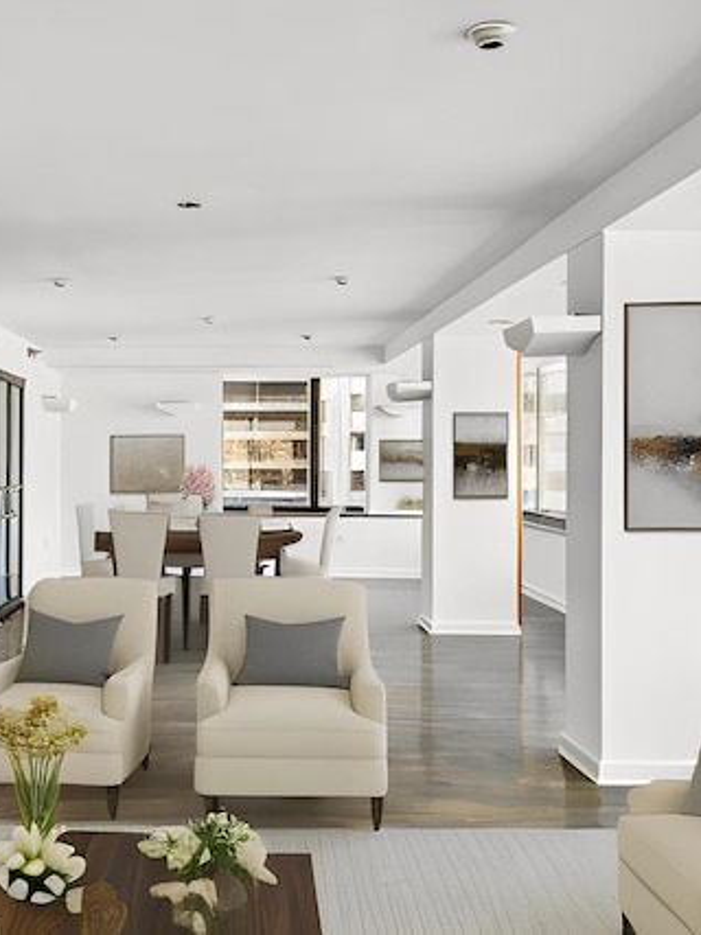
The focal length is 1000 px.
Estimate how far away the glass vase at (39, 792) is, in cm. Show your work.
Endpoints: (40, 753), (40, 833)
Actual size ≈ 22.0 cm
Size in the image = 833 − 753 = 80 px
Depth = focal length × actual size / size in the image = 1000 × 22.0 / 80 = 275.0 cm
